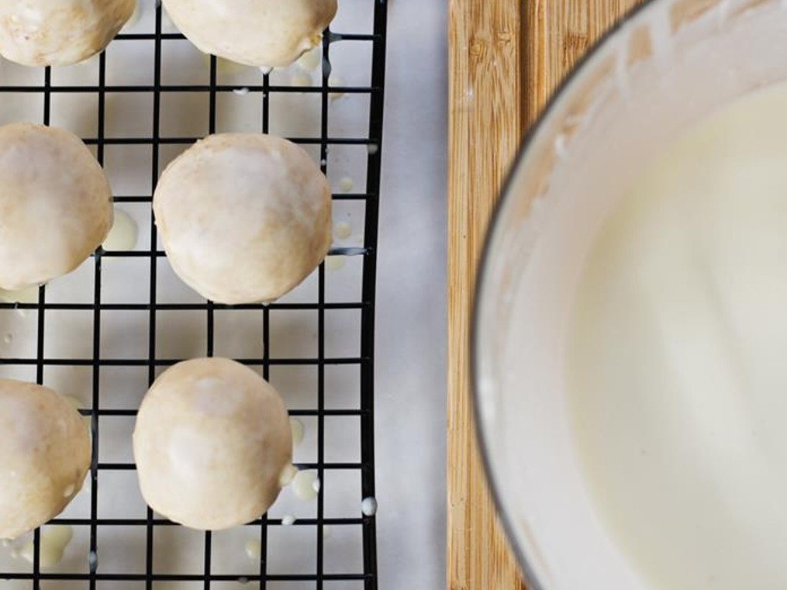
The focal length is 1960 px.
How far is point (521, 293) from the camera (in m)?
0.406
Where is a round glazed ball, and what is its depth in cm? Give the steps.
Position in the image: (212, 445)
Opposite edges: (210, 529), (212, 357)
Span in pixels = √((212 − 210)² + (529 − 357)²) = 172 px
Physical span ≈ 3.8 cm
Depth = focal length × physical span / span in pixels = 1960 × 3.8 / 172 = 43.3 cm
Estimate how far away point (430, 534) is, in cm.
46.5
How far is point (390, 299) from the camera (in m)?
0.468
